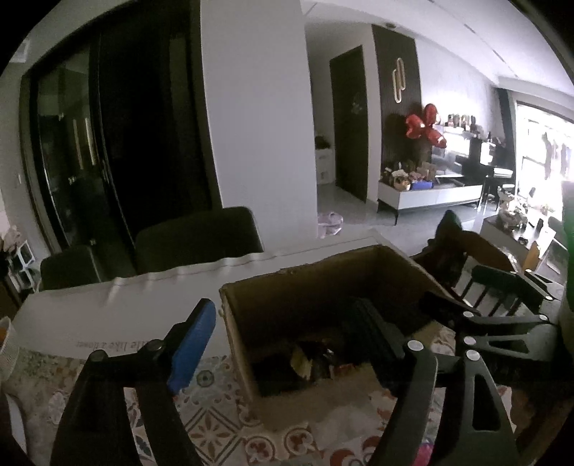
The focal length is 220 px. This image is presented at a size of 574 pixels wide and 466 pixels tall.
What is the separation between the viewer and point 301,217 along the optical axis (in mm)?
1438

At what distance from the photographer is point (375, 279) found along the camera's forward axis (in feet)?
1.047

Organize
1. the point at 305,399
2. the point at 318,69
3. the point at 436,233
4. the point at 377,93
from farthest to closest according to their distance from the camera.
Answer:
the point at 318,69 > the point at 377,93 > the point at 436,233 > the point at 305,399

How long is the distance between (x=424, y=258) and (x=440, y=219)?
7.418 ft

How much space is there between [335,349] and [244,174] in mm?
1100

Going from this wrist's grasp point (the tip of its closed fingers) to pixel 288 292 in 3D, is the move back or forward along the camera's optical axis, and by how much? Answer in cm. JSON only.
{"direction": "forward", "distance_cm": 14.5}

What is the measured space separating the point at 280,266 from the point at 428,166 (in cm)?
247.9

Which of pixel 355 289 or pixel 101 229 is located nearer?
pixel 355 289

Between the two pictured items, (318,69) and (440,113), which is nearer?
(440,113)

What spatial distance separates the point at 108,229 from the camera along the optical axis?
47.50 inches

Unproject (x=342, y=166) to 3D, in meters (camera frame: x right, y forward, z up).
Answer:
(0.864, 3.101, 1.161)

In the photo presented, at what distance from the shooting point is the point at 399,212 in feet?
6.799

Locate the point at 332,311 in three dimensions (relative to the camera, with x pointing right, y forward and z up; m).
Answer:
(0.074, 0.326, -0.105)

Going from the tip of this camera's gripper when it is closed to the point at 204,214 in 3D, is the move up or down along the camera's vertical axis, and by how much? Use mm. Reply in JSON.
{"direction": "up", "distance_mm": 114}

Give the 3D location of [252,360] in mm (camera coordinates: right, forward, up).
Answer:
(-47, 291, -173)

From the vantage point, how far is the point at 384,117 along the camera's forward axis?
1.912m

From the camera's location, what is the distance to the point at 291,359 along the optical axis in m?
0.282

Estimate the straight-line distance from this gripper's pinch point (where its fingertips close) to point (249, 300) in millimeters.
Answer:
142

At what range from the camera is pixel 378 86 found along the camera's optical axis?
1740 millimetres

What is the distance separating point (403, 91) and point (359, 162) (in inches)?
44.76

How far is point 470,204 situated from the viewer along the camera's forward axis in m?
2.463

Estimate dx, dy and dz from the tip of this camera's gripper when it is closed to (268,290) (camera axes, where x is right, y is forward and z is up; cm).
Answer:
(-1.9, 13.4, -2.2)

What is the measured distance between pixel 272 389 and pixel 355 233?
49.3 cm

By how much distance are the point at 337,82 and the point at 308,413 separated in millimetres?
3486

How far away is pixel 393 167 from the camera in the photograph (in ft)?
7.200

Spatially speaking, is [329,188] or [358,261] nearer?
[358,261]

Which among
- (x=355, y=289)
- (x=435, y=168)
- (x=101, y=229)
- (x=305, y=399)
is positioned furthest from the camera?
(x=435, y=168)
